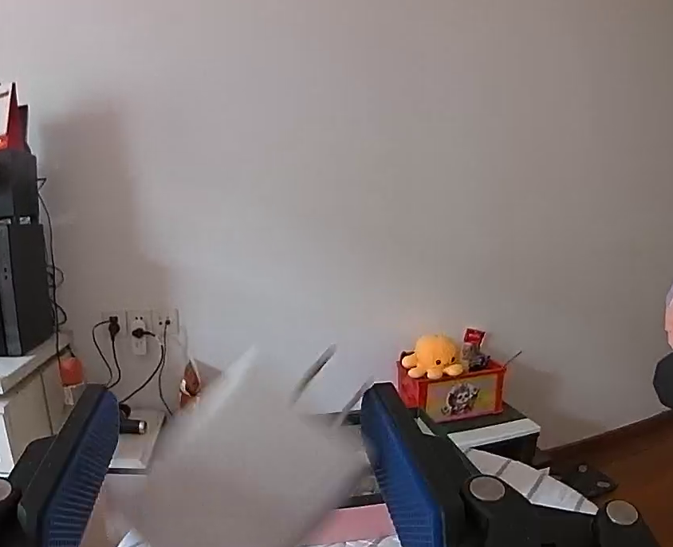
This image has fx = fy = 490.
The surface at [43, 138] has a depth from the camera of 1389 mm.
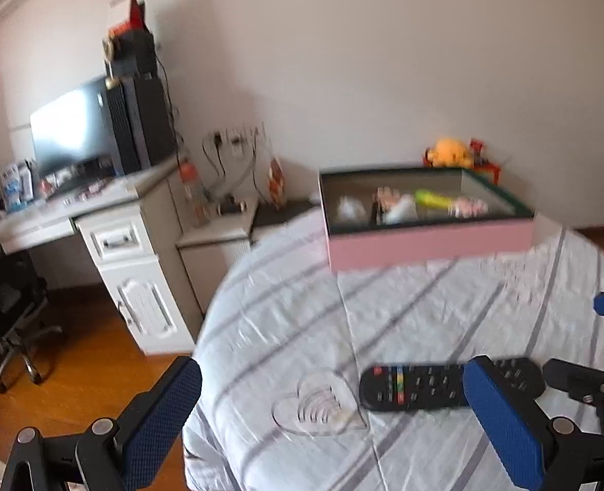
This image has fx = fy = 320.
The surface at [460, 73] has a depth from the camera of 1216 mm.
